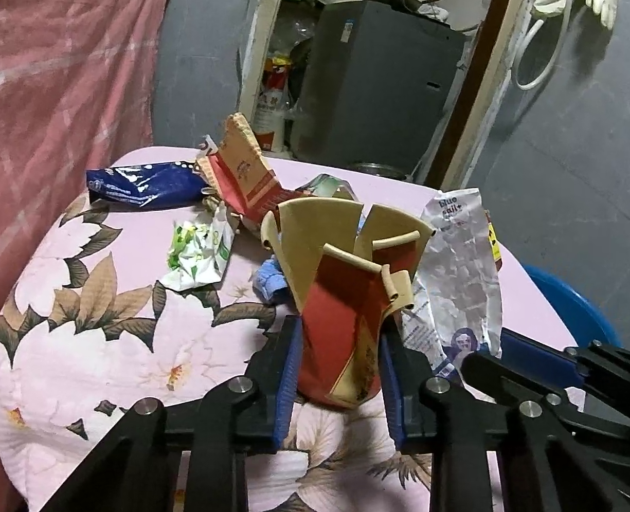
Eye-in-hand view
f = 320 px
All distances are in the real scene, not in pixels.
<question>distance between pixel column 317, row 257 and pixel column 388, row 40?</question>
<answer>117.0 centimetres</answer>
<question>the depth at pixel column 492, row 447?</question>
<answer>6.3 centimetres</answer>
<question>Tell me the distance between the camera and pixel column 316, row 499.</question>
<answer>11.5 centimetres</answer>
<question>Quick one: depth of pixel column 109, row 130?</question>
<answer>33.1 centimetres</answer>
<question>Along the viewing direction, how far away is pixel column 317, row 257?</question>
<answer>13.0 centimetres</answer>
